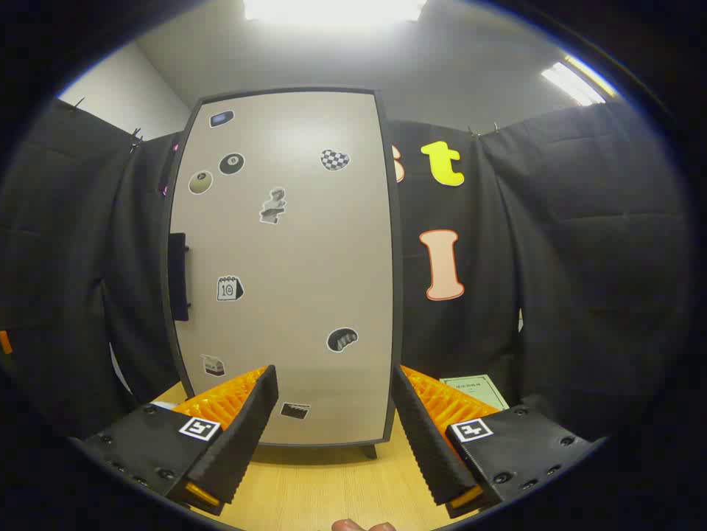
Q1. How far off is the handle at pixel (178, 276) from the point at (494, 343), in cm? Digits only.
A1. 92.9

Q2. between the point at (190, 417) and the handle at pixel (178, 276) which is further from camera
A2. handle at pixel (178, 276)

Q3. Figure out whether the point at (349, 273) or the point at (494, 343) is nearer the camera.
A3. point at (349, 273)

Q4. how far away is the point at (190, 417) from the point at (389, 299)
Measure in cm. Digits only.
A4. 31.9

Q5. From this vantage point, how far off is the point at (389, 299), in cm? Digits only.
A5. 35.3

